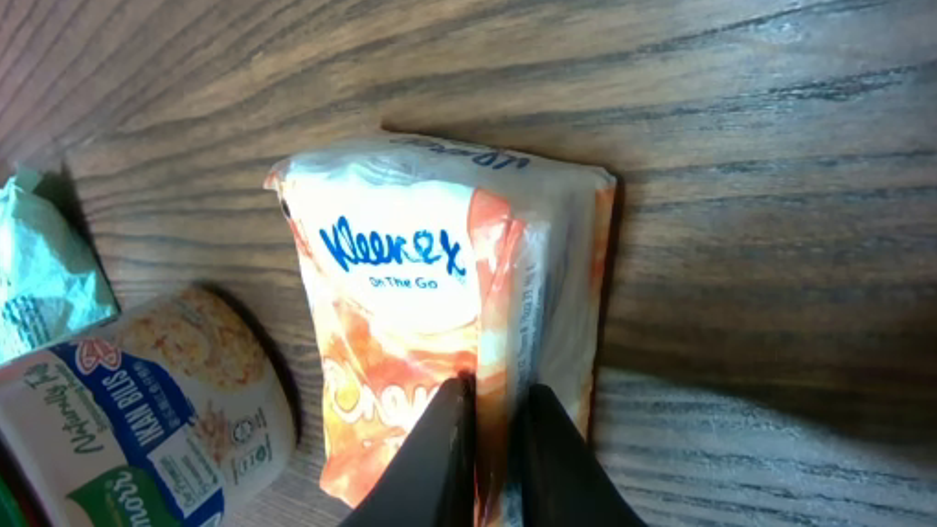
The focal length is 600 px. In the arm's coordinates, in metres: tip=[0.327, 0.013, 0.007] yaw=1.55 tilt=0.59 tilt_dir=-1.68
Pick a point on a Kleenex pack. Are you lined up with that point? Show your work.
Kleenex pack: pixel (432, 289)
Going straight down, the gripper lands at: (500, 412)
Gap right in the image ≈ -0.011 m
Gap up in the image ≈ 0.020 m
Image right, in the arm's axes = (cos(yaw), sin(yaw)) = (cos(1.55), sin(1.55)) = (0.021, 1.000)
Image up, in the arm's axes = (-sin(yaw), cos(yaw)) = (-1.000, 0.021)
Move = gap right · image right + gap up · image up = -0.011 · (0.021, 1.000) + 0.020 · (-1.000, 0.021) = (-0.020, -0.011) m
Target = tip + move = (0.327, 0.013) + (-0.020, -0.011) = (0.307, 0.002) m
Distance to move = √((-0.020)² + (-0.011)²) = 0.023 m
Lined up (within 0.02 m)? 0.023 ≥ 0.02, so no
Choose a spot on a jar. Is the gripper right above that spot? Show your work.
Jar: pixel (124, 399)
Going straight down, the gripper lands at: (500, 412)
Gap right in the image ≈ -0.097 m
Gap up in the image ≈ -0.032 m, after correcting for the viewing angle (in raw pixels, the point is above the landing spot)
Image right, in the arm's axes = (cos(yaw), sin(yaw)) = (cos(1.55), sin(1.55)) = (0.021, 1.000)
Image up, in the arm's axes = (-sin(yaw), cos(yaw)) = (-1.000, 0.021)
Move = gap right · image right + gap up · image up = -0.097 · (0.021, 1.000) + (-0.032) · (-1.000, 0.021) = (0.030, -0.098) m
Target = tip + move = (0.327, 0.013) + (0.030, -0.098) = (0.357, -0.085) m
Distance to move = √(0.030² + (-0.098)²) = 0.102 m
Lined up (within 0.02 m)? 0.102 ≥ 0.02, so no
